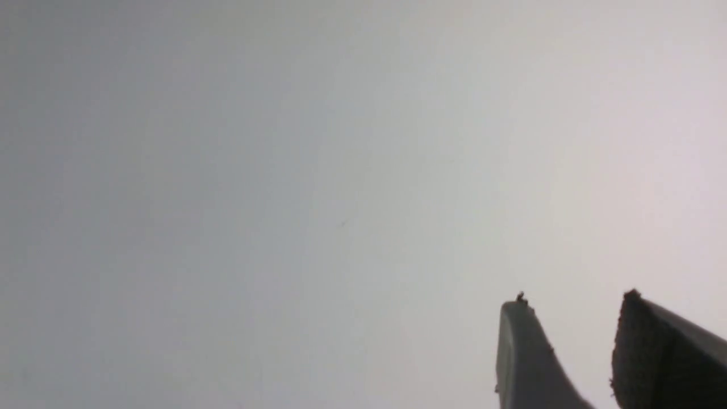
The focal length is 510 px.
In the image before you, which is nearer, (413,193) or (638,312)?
(638,312)

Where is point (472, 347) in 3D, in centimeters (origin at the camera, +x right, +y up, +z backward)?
(8.7, -11.8, -45.8)

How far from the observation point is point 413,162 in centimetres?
45.3

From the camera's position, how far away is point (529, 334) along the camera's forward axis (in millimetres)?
95

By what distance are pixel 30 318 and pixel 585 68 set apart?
528mm

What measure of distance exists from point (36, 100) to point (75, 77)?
0.039 meters

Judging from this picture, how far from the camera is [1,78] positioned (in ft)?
1.441

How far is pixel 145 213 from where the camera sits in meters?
0.445

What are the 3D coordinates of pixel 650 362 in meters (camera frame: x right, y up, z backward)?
(0.051, -0.027, -0.095)

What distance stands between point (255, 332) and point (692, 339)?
40.1 cm

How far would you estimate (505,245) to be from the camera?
0.457 meters

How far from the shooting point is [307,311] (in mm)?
451

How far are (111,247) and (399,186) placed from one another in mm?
254

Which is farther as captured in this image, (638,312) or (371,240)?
(371,240)

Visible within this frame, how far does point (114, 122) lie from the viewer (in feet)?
1.455

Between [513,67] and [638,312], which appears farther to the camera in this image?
[513,67]

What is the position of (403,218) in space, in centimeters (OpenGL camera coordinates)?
(2.6, -0.5, -45.4)

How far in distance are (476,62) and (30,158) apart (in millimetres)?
392

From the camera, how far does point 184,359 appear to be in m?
0.448

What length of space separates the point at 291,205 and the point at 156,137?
0.423 ft

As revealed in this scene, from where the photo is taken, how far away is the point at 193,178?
1.464 feet
